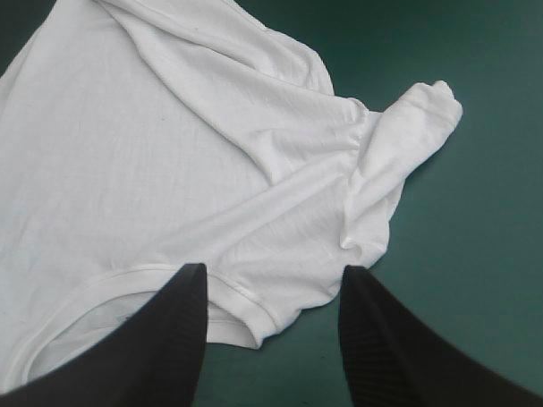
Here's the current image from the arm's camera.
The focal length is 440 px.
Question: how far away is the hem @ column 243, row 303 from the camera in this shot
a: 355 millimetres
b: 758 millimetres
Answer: a

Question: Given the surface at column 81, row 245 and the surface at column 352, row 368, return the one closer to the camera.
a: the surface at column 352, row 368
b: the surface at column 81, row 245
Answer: a

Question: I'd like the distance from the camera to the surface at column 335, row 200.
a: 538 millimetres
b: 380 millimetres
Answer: b

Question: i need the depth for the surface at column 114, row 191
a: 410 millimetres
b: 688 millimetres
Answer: a

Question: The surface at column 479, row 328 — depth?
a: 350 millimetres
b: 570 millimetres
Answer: a

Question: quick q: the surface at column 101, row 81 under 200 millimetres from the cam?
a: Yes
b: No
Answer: b

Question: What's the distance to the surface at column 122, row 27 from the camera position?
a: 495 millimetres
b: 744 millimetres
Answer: a

